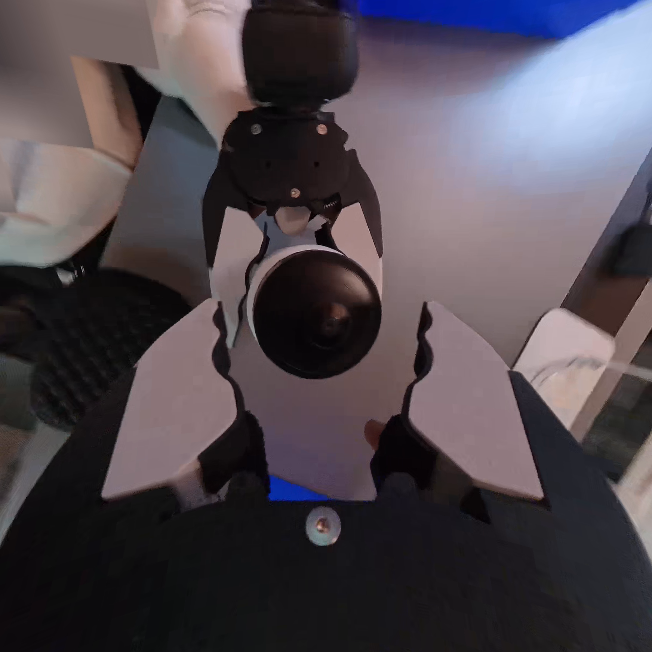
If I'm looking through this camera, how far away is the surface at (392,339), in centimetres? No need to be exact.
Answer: Roughly 40 centimetres.
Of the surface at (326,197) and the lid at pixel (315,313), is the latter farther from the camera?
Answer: no
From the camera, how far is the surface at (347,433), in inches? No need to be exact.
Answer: About 17 inches.
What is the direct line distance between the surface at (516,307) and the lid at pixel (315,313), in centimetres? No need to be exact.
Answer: ~40 centimetres
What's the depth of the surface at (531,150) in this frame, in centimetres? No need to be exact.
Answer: 38 centimetres, roughly.
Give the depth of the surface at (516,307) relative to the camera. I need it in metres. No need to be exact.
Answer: 0.43 metres.
